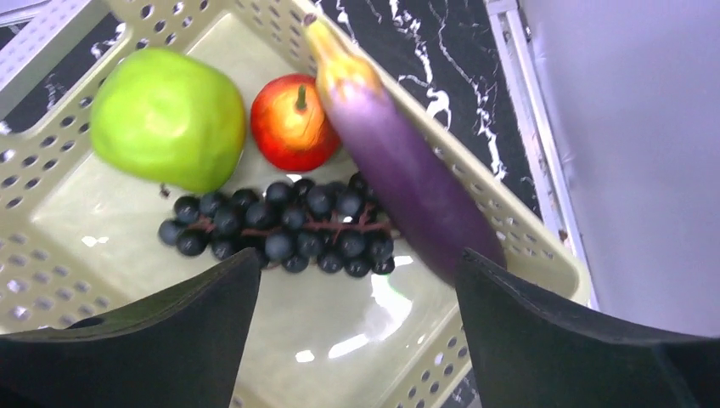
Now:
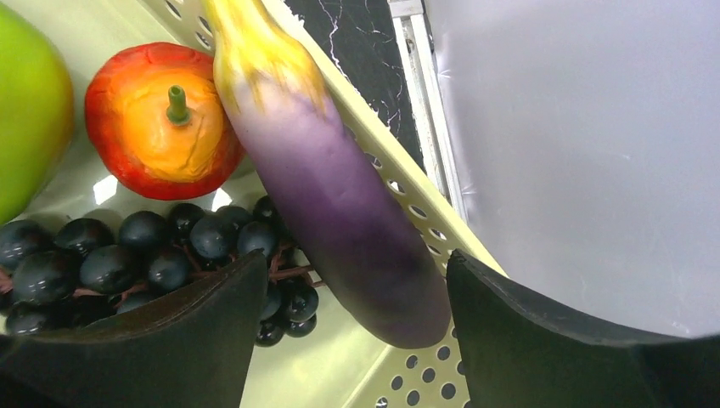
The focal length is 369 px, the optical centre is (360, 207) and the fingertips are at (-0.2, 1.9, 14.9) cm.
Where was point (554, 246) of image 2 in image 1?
[649, 194]
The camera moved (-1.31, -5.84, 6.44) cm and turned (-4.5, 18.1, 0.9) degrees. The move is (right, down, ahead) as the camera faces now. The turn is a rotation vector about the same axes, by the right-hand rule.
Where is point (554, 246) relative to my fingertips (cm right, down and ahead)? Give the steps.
In image 1: (649, 194)
Lens distortion: small
With the camera's turn undone = (649, 194) rotated by (4.5, -18.1, -0.9) degrees = (495, 166)
Disparity in y = 166 - 246 = -80 px
Pixels from centre = 166 - 207 = -41 px
Depth = (focal length * move down - pixels from centre * move ahead) / disparity = (369 * (-5.84) - (-41) * 6.44) / (-80) = (-2154.96 - (-264.04)) / (-80) = -1890.92 / (-80) = 23.6 cm
Right of the camera = (x - centre x) * depth / focal length = (554 - 360) * 23.6 / 369 = 12.4 cm
Down from the camera = (y - centre y) * depth / focal length = (246 - 207) * 23.6 / 369 = 2.5 cm
Offset = (right, down, depth) - fingertips = (12.4, 2.5, 23.6) - (-0.2, 1.9, 14.9) = (12.6, 0.6, 8.7) cm
Between the fingers? no
